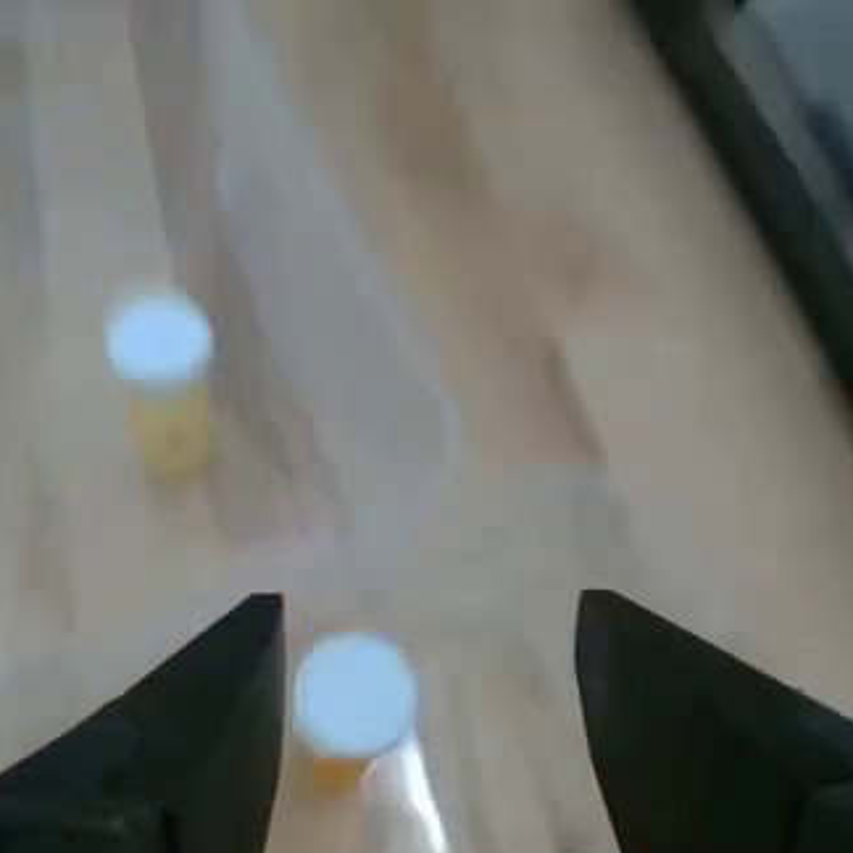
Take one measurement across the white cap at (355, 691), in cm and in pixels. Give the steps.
Physical span ≈ 2.6 cm
Edge pixels: (355, 633), (355, 756)
Span in pixels = 756 − 633 = 123 px
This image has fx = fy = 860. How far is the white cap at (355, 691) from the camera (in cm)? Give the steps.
Distance from the camera = focal length × physical span ÷ span in pixels = 860 × 2.6 ÷ 123 = 18.2 cm
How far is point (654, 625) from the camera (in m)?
0.091
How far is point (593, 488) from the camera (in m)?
0.287
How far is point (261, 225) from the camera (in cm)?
33.0
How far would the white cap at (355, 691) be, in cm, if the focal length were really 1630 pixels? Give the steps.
Distance from the camera = focal length × physical span ÷ span in pixels = 1630 × 2.6 ÷ 123 = 34.5 cm
